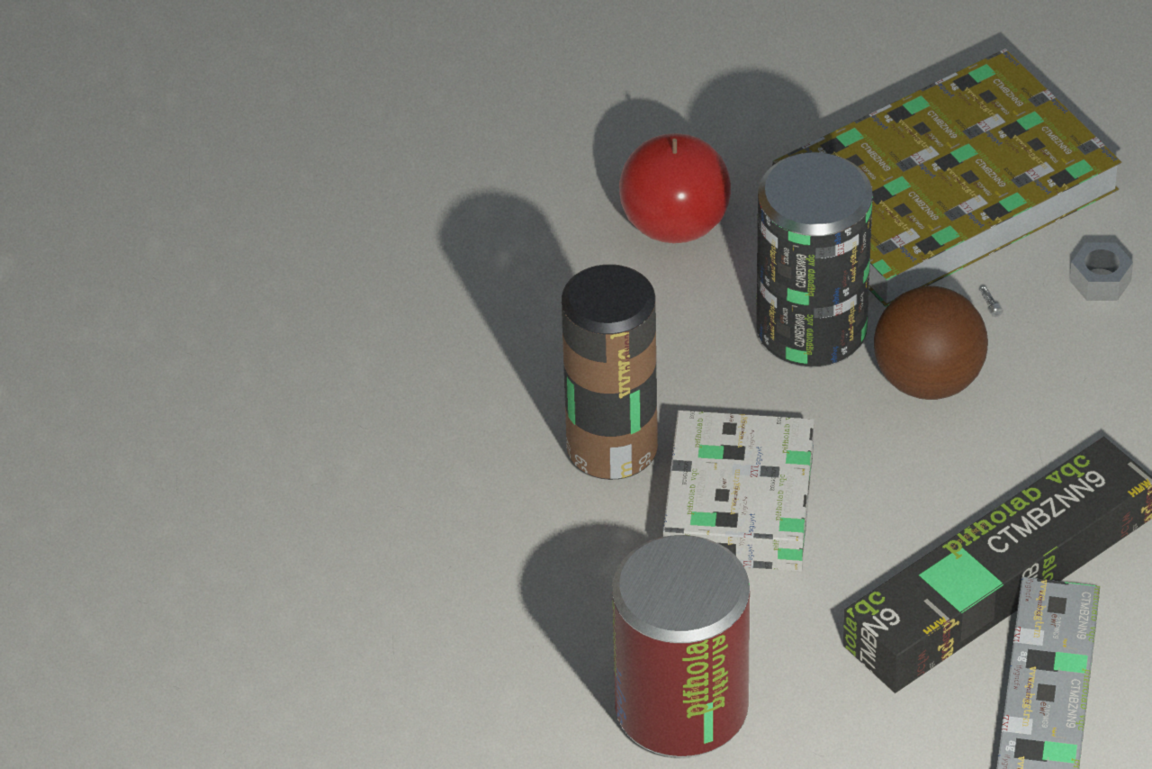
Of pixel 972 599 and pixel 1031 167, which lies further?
pixel 1031 167

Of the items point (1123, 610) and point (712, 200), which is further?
point (712, 200)

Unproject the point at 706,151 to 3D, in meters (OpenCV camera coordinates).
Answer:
(0.079, -0.140, 2.666)

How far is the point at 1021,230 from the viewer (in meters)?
2.69

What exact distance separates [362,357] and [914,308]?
333 mm

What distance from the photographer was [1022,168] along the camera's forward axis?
106.12 inches

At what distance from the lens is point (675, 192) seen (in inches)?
104.30

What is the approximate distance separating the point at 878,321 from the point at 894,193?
0.416 ft

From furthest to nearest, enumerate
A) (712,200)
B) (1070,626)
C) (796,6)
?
(796,6)
(712,200)
(1070,626)

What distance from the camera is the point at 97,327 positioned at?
104.70 inches

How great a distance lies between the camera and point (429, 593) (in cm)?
251.7

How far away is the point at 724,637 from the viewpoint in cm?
236.5

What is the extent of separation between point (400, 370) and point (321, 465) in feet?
0.28

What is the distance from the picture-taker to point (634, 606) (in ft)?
7.76

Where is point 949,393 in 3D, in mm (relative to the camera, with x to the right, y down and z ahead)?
(218, 5, 2578)

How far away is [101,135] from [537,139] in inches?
10.75

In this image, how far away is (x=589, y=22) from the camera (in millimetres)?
2825
